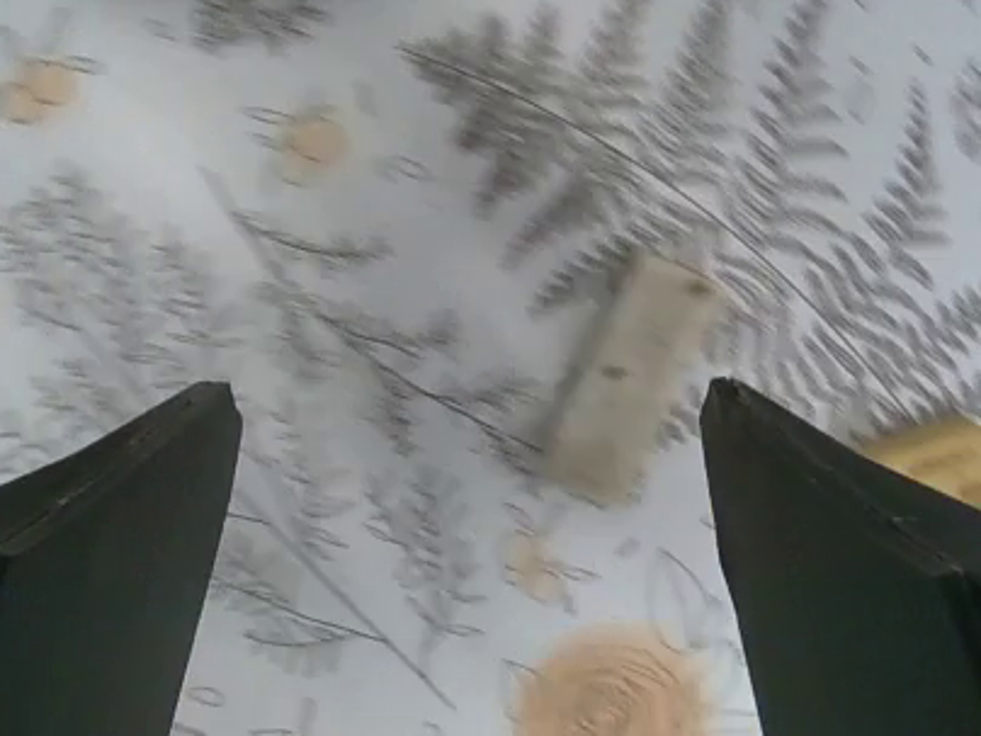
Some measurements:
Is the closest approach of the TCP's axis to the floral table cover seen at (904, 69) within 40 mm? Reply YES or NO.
NO
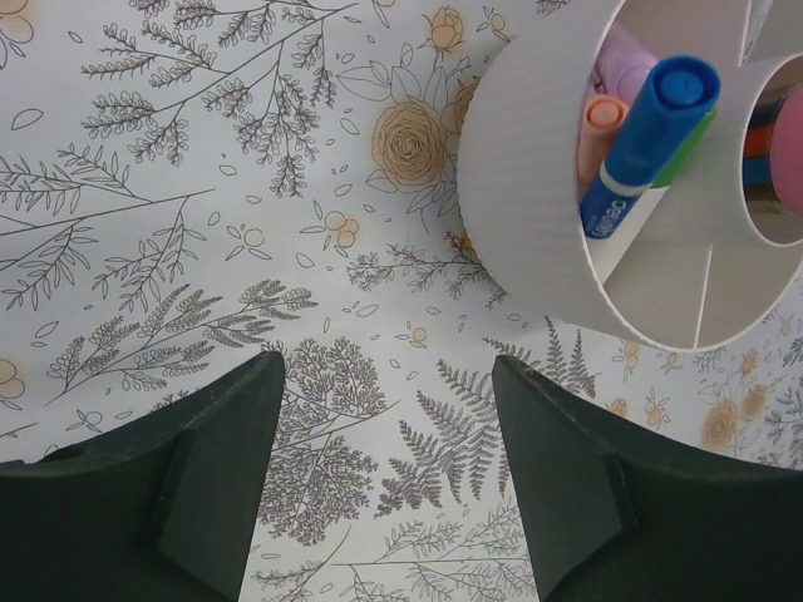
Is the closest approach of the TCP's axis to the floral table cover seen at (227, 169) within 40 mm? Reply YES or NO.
NO
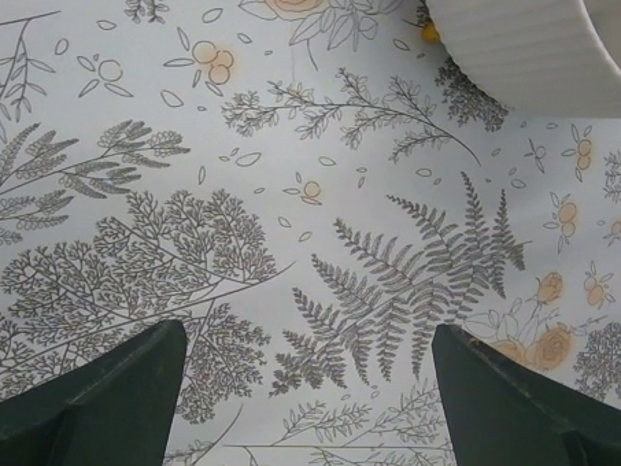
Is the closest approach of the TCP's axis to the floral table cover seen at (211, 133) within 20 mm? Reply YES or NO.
NO
